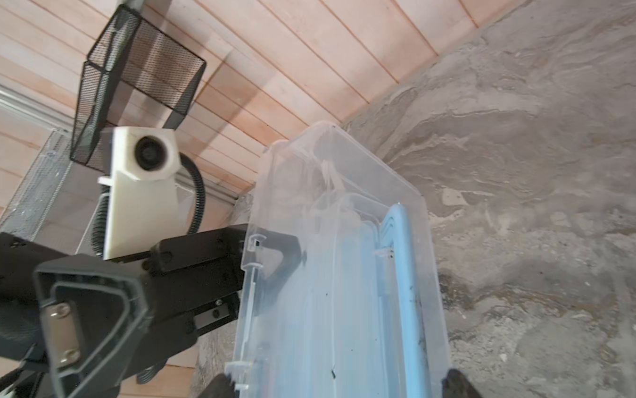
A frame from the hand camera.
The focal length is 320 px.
**Question:** Range to the surface at (x=609, y=347)? Report lengths in cm.
**Answer:** Depth: 21.3cm.

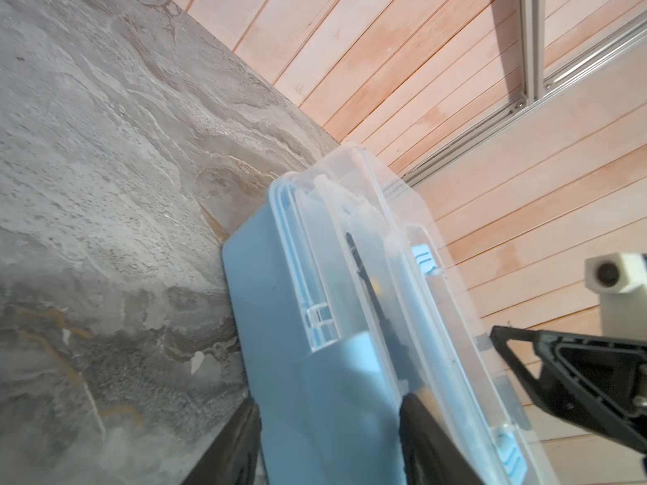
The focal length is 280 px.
**Question:** Range to the surface at (x=501, y=174)? Report lengths in cm.
**Answer:** Depth: 70.1cm.

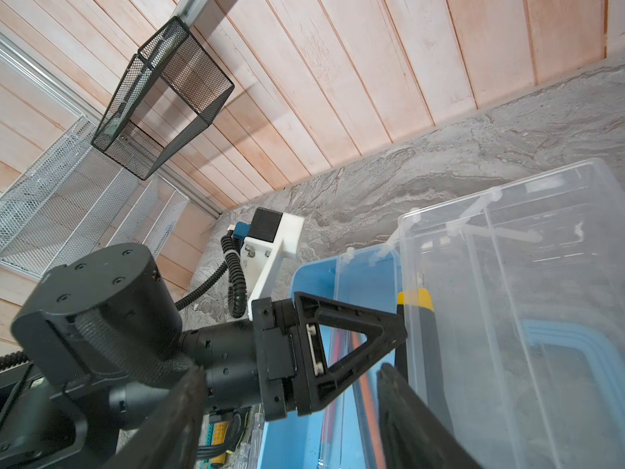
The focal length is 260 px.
**Question:** Range to the surface at (x=520, y=36)? Report lengths in cm.
**Answer:** Depth: 38.0cm.

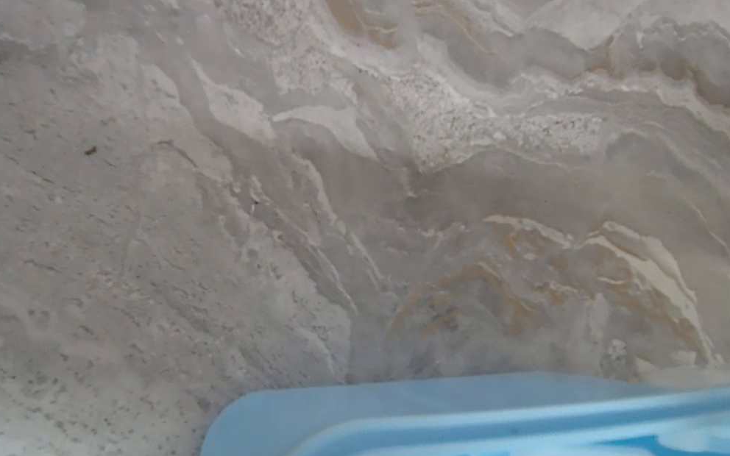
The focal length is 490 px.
**Question:** Range to the surface at (x=649, y=198)? Report lengths in cm.
**Answer:** Depth: 24.0cm.

